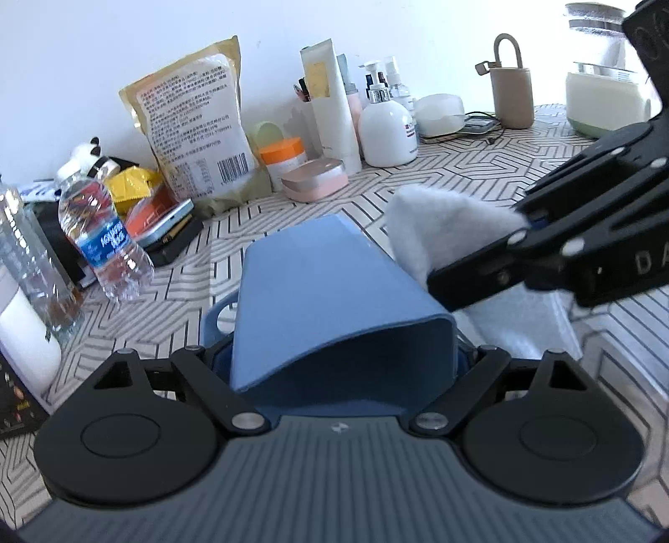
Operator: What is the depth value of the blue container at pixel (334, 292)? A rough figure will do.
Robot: about 9 cm
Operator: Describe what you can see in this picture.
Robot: A gripper holds a blue cup with a handle while another black robotic arm is beside a white cloth, above a surface with a geometric line pattern where bottles, a pouch and other household items stand near a white wall.
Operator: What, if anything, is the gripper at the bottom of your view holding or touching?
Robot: It is holding a blue cup-like container with a handle.
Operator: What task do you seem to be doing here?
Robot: Wiping a cup with a cloth
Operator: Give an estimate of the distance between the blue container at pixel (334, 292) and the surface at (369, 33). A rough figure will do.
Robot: about 55 cm
